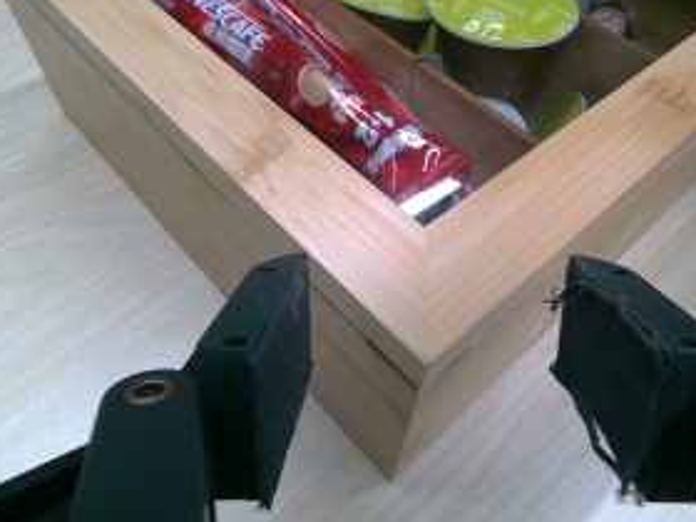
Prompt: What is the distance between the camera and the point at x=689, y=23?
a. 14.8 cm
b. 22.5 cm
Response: b

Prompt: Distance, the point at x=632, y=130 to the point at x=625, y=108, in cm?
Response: 0.9 cm.

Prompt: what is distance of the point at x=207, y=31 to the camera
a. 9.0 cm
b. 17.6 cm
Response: b

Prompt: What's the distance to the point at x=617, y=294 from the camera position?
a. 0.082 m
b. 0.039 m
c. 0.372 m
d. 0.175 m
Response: a

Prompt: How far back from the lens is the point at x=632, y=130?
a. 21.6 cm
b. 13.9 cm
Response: b

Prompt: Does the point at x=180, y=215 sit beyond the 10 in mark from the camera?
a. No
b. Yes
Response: a

